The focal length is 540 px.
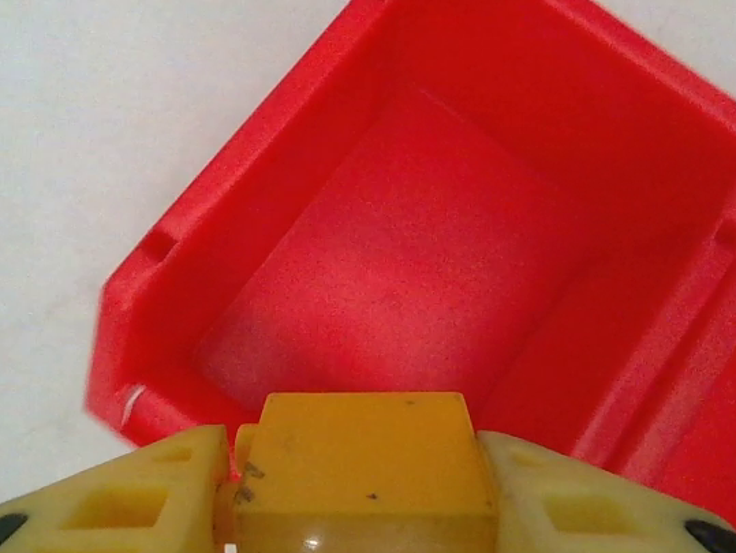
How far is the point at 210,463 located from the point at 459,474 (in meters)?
0.037

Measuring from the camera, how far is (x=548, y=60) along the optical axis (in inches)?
6.40

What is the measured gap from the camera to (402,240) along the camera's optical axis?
0.207m

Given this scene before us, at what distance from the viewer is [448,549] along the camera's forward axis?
75 millimetres

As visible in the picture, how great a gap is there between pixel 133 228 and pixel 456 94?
0.440ft

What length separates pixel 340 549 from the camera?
7.4 centimetres

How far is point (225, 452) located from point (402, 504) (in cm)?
3.2

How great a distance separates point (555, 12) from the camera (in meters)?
0.146

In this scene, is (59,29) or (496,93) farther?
(59,29)

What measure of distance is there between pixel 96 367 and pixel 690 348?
0.154m

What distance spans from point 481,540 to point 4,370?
0.189 meters

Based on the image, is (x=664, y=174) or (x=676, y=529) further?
(x=664, y=174)

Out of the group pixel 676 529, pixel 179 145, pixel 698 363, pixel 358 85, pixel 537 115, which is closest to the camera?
pixel 676 529

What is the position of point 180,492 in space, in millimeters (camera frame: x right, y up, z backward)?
(-25, -28, -70)

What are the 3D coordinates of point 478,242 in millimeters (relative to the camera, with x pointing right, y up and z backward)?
(43, 13, -210)

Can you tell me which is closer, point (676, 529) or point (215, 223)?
point (676, 529)

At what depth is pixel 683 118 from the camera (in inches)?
5.90

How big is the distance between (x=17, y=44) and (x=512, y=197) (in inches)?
8.23

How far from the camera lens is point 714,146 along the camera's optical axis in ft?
0.491

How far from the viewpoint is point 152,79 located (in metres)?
0.212

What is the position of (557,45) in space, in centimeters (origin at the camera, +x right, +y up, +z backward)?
(5.5, 6.7, -15.5)

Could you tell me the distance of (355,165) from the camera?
0.209 meters

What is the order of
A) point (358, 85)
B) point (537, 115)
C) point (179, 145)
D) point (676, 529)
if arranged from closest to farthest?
1. point (676, 529)
2. point (358, 85)
3. point (537, 115)
4. point (179, 145)
